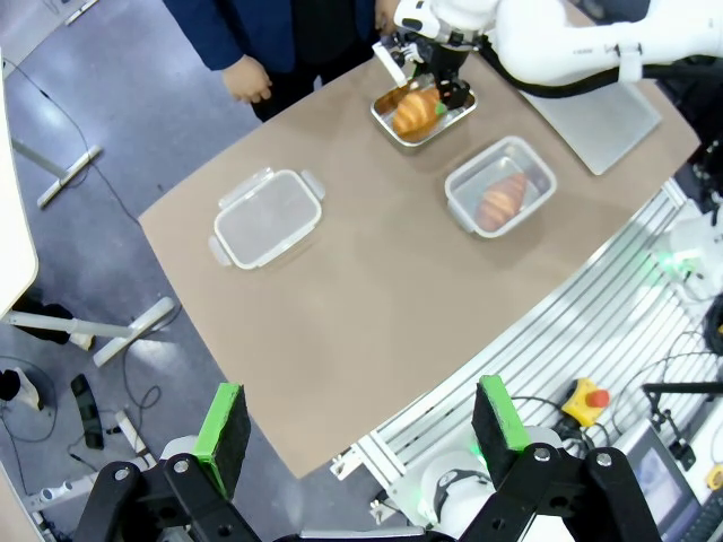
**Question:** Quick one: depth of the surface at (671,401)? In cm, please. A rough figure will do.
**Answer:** 76 centimeters

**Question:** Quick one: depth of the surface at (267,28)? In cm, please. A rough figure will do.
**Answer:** 68 centimeters

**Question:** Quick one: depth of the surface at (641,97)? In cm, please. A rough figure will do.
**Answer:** 75 centimeters

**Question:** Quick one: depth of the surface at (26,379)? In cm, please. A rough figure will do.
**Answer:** 144 centimeters

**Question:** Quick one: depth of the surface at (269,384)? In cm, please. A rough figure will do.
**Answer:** 68 centimeters

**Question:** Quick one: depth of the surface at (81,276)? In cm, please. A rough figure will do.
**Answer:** 169 centimeters

